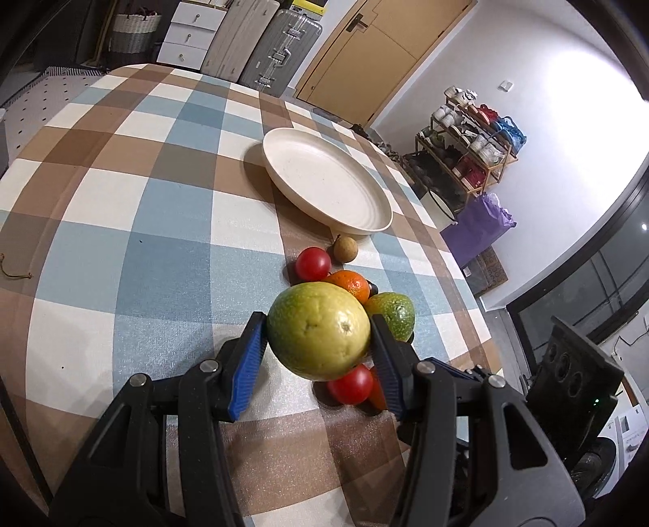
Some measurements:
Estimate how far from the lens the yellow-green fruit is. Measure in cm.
9.8 cm
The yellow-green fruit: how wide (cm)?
4.7 cm
